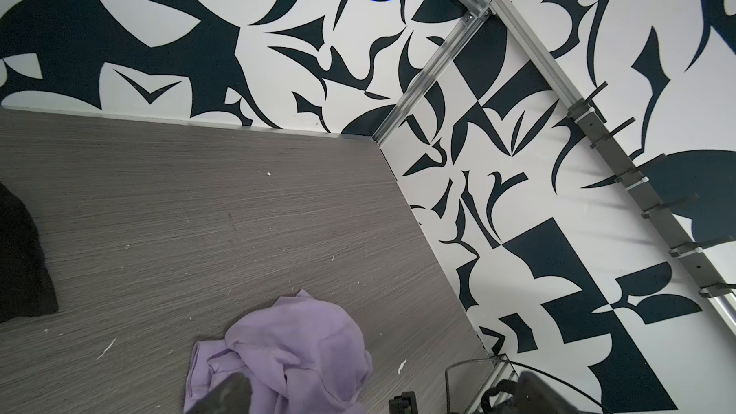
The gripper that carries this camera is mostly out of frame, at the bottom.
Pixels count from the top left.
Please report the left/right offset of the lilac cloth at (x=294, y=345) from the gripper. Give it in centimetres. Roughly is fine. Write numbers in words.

left by twelve centimetres

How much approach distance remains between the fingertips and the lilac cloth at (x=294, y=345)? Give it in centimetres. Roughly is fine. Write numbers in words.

twenty-two centimetres

